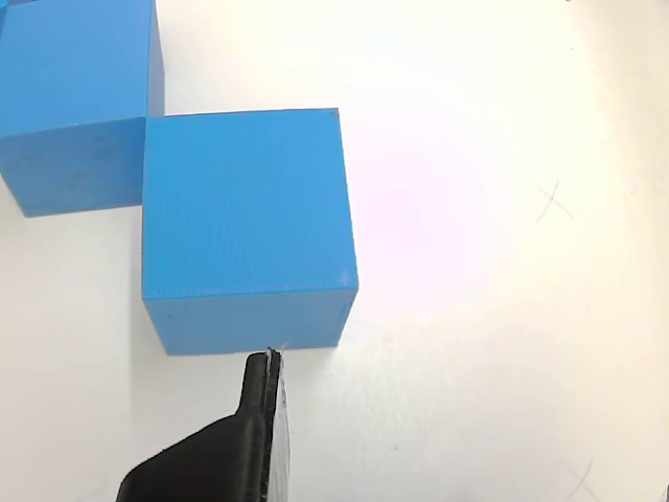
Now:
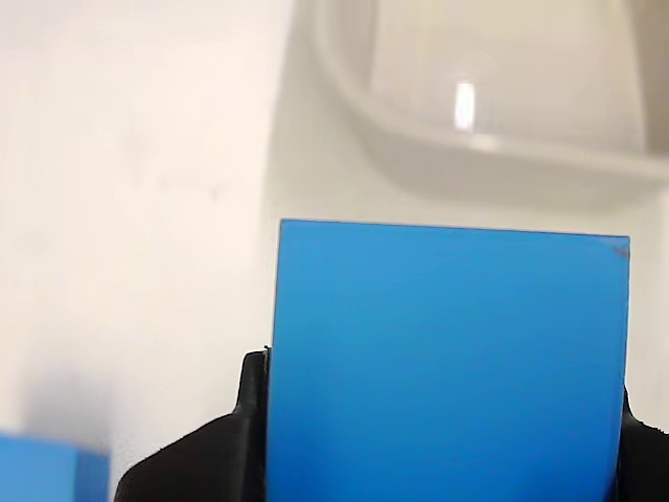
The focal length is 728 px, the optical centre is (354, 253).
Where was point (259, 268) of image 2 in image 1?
out of view
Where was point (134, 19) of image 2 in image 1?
out of view
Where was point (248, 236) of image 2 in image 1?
out of view
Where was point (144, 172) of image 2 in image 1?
out of view
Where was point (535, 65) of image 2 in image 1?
out of view
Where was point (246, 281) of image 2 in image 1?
out of view
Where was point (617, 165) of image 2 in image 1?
out of view
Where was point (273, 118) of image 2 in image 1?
out of view
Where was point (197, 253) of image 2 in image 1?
out of view
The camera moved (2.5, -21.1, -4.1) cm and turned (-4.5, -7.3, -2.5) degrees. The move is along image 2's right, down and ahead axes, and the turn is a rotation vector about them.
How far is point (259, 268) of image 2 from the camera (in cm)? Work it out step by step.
Same point in image 1: out of view, so can't triangulate
Depth by eye: about 31.5 cm
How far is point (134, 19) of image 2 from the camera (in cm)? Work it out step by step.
Same point in image 1: out of view, so can't triangulate
Depth by eye: about 35.1 cm
